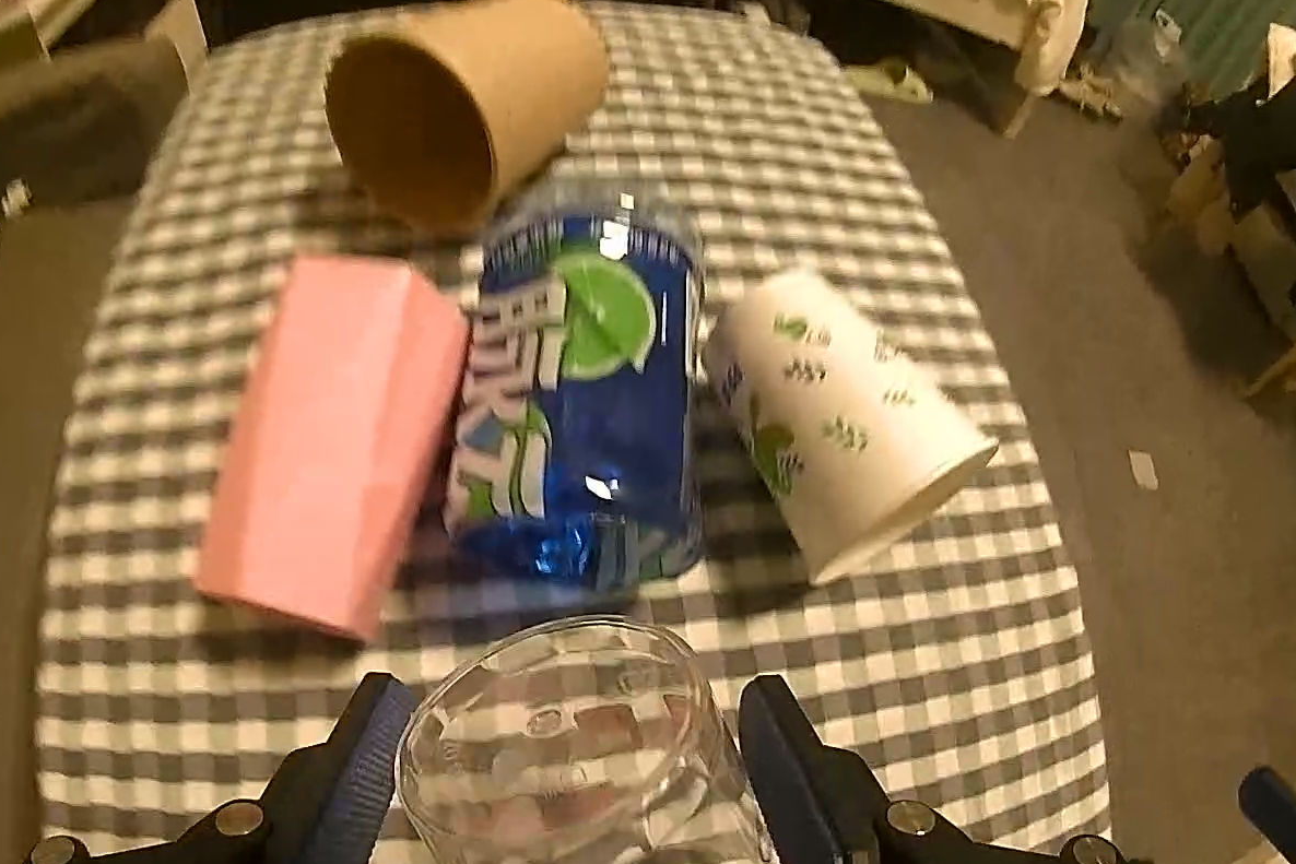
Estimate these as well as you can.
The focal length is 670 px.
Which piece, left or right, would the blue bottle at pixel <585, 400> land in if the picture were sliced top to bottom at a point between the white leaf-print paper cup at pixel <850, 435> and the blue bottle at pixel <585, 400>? left
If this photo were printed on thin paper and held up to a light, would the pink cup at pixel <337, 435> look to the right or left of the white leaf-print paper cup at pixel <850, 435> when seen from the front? left
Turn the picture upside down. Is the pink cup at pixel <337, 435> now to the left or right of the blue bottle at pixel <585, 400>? right
